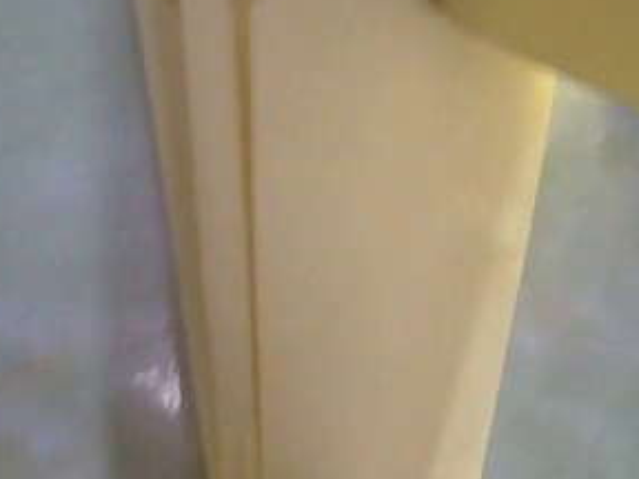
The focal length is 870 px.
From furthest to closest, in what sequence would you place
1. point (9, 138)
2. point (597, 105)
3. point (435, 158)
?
point (597, 105) > point (435, 158) > point (9, 138)

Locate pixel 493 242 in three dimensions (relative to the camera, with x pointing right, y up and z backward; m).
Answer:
(0.020, 0.000, -0.100)

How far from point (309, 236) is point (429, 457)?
33 millimetres

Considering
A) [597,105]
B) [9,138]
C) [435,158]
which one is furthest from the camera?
[597,105]

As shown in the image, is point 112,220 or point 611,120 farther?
point 611,120

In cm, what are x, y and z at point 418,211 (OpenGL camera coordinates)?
(1.0, 0.3, -9.1)

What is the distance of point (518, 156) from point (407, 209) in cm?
1.9

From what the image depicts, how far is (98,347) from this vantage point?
2.91 inches

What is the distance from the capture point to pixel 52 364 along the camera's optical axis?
0.234ft

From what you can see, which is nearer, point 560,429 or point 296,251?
point 296,251

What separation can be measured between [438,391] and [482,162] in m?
0.03

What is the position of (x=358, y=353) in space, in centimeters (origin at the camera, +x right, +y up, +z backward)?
(0.4, -1.2, -8.8)

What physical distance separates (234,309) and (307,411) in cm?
1.4

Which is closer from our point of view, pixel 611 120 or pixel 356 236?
pixel 356 236

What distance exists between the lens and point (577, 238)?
0.380 feet

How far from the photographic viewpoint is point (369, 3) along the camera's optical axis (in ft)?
0.28

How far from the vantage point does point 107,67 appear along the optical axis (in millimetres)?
71

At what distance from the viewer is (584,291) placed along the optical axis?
11.8cm

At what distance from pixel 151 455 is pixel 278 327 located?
0.053ft

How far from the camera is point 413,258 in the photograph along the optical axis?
0.299 ft

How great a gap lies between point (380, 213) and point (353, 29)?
0.02m

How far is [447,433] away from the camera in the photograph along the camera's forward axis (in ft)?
0.33

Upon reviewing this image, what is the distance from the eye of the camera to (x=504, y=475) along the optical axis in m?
0.11
